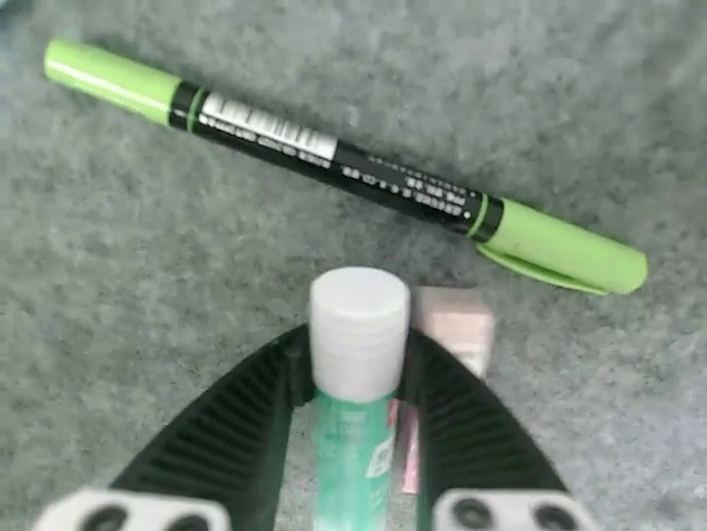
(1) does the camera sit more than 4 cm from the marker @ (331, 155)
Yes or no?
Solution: yes
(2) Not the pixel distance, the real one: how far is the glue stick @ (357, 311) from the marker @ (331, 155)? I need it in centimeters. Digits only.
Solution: 3.4
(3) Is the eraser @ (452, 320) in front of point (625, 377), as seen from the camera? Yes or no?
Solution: yes
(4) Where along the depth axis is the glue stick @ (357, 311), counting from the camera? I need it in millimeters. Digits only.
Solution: 105
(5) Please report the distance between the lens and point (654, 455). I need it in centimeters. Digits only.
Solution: 16.1
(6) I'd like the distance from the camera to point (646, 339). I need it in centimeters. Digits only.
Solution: 14.2
